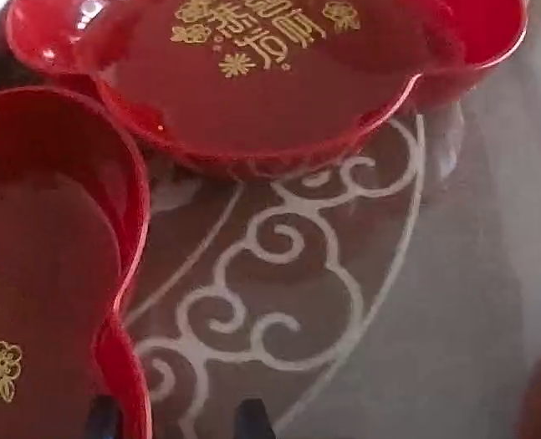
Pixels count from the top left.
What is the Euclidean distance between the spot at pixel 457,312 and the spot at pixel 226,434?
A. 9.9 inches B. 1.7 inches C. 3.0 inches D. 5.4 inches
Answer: C
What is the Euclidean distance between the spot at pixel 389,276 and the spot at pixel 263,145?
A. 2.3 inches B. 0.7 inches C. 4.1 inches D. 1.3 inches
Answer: A
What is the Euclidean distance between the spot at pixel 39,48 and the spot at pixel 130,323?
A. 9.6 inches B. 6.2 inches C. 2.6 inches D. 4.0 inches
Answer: D
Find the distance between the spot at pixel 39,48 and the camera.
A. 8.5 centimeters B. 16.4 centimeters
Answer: B
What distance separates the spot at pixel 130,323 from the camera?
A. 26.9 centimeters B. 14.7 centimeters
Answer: B
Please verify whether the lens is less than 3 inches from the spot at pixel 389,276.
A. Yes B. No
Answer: B
